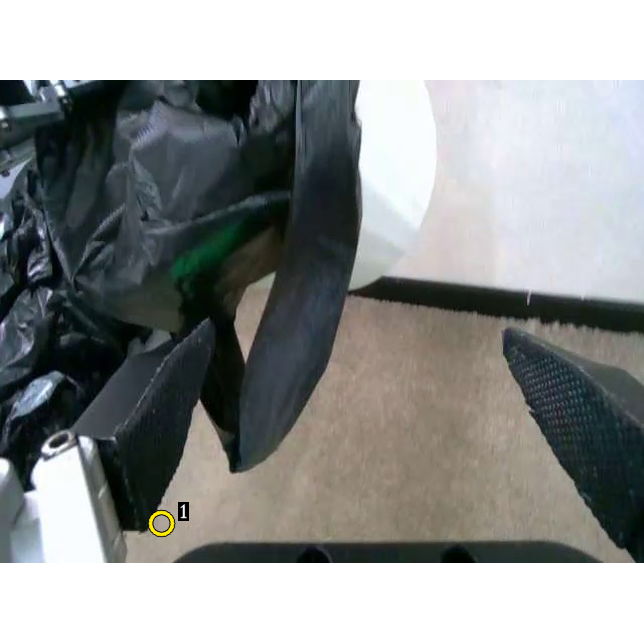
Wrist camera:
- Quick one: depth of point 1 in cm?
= 61.2
